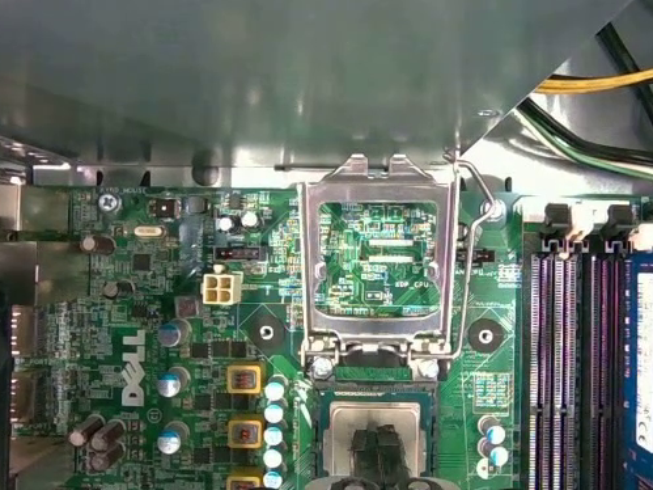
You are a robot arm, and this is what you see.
The estimated distance from the blue memory stick at pixel (648, 385) to the green circuit board at pixel (177, 358) is 6.0 in.
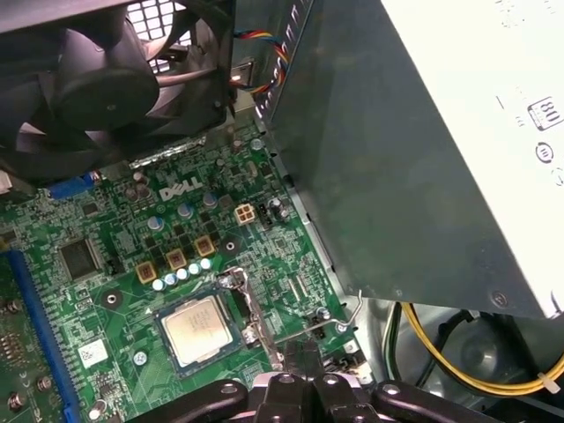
The estimated distance from the surface at (227, 185) to the cpu at pixel (198, 329) is 3.6 in.
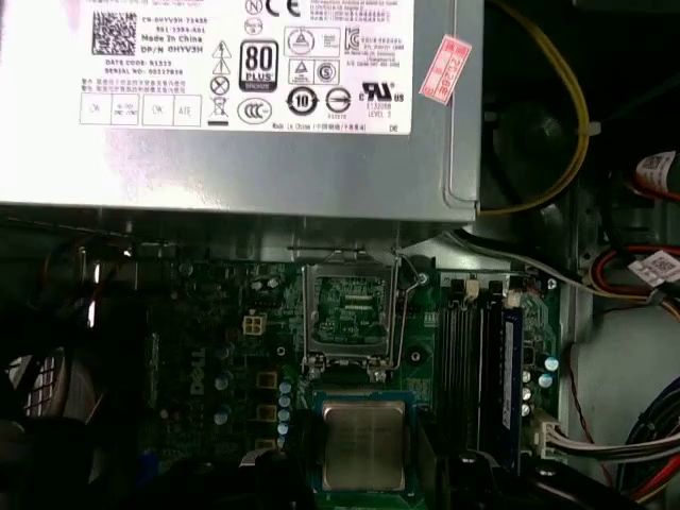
The estimated distance from the surface at (409, 289) to the cpu at pixel (362, 445) is 4.0 in.
